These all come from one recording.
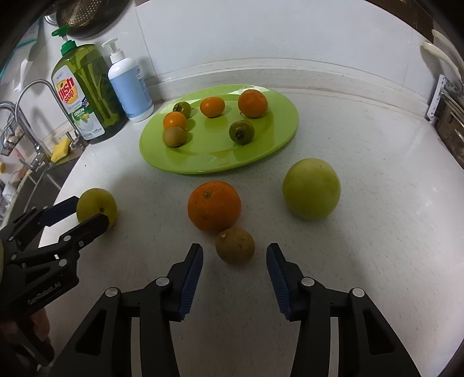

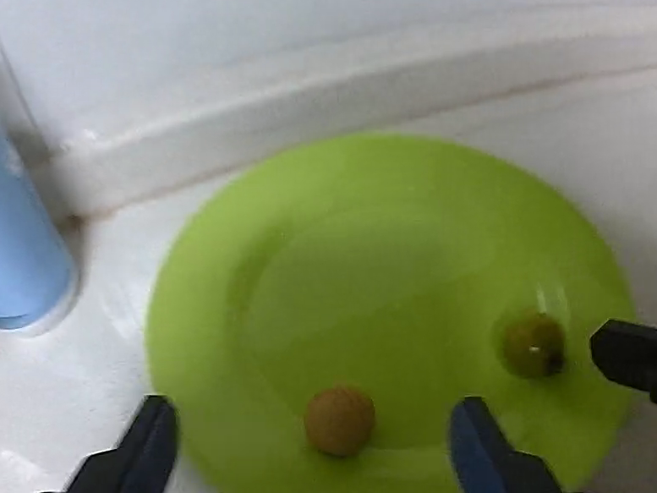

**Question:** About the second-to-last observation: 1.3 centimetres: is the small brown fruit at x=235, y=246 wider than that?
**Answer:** Yes

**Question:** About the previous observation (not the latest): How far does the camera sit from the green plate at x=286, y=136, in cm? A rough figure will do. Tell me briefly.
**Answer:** Measured from the camera, the green plate at x=286, y=136 is 18 centimetres away.

